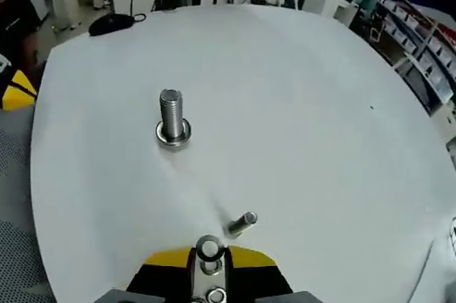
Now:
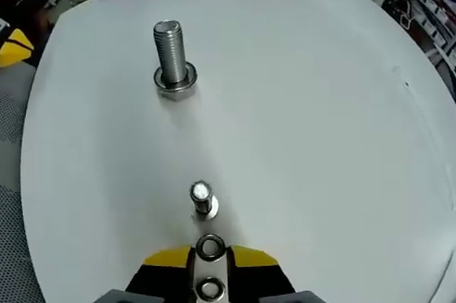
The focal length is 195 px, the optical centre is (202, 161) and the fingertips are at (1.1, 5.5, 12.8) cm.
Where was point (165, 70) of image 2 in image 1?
[166, 127]
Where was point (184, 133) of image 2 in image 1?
[183, 177]
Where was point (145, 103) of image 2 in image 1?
[148, 153]
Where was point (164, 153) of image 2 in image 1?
[168, 195]
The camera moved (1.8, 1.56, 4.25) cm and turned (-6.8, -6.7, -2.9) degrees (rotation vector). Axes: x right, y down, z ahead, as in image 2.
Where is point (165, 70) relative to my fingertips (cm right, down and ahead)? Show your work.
Match in image 1: (166, 127)
Lens distortion: too large to triangulate
Depth by eye ≈ 14.1 cm
Right of the camera ≈ -2.9 cm
Down from the camera ≈ -7.2 cm
Offset = (right, down, depth) - fingertips = (-2.9, -7.2, 14.1) - (1.1, 5.5, 12.8) = (-4.0, -12.7, 1.3) cm
If I closed now, would that point be between the fingertips? no
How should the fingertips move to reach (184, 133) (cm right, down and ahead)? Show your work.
Match in image 1: (183, 177)
Lens distortion: small
Corrected for the turn = (183, 177) rotated by (6.8, 6.7, 2.9) degrees = (206, 153)
Shift in x = 206 - 184 = 22 px
Pixels from centre = 206 - 202 = 4 px
Depth = (focal length · move right - pixels from centre · move ahead) / shift = (195 · 1.8 - 4 · 4.25) / 22 = (351 - 17) / 22 = 334 / 22 = 15.2 cm
Right of the camera = (x - centre x) · depth / focal length = (184 - 202) · 15.2 / 195 = -1.4 cm
Down from the camera = (y - centre y) · depth / focal length = (133 - 161) · 15.2 / 195 = -2.2 cm
Offset = (right, down, depth) - fingertips = (-1.4, -2.2, 15.2) - (1.1, 5.5, 12.8) = (-2.5, -7.7, 2.4) cm
If I closed now, would that point be between the fingertips? no
